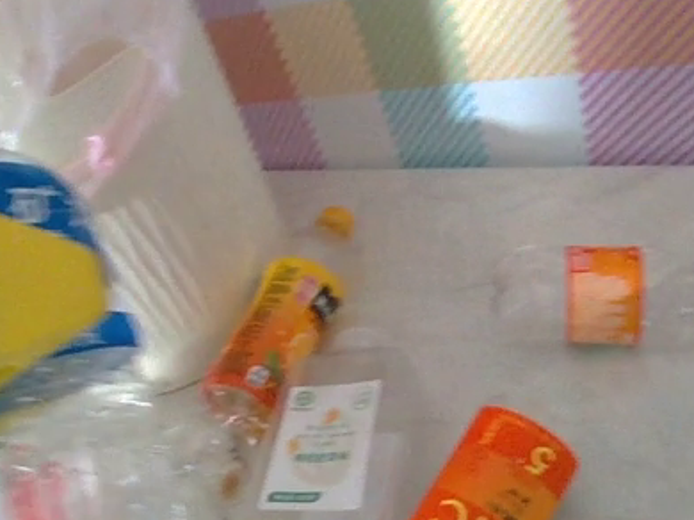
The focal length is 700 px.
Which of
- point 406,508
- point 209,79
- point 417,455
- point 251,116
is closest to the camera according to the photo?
point 406,508

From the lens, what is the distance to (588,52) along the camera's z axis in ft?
1.752

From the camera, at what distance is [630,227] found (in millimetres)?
515

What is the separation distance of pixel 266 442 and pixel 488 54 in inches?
13.91

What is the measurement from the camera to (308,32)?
0.631 metres

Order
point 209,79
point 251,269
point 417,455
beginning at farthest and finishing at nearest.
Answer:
1. point 251,269
2. point 209,79
3. point 417,455

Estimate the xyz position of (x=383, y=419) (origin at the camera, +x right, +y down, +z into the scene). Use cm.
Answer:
(2.0, 9.0, 39.0)

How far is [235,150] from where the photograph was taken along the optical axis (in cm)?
51.6

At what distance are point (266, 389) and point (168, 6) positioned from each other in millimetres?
236

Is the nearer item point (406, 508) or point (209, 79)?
point (406, 508)

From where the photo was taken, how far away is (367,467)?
0.370 m

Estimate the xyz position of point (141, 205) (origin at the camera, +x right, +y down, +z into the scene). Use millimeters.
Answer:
(-131, -34, 445)

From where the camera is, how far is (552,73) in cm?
55.7

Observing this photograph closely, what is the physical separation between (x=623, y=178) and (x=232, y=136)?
30.3 centimetres

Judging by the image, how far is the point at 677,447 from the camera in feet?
1.236

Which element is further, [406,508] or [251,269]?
[251,269]

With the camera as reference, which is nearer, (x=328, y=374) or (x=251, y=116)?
(x=328, y=374)

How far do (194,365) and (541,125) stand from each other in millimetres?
342

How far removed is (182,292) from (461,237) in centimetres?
22.6

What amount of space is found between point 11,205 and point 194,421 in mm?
385

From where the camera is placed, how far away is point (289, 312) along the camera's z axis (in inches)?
19.21

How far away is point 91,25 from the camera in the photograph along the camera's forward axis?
378mm

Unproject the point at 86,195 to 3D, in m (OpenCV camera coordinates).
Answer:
(-0.154, -0.038, 0.410)
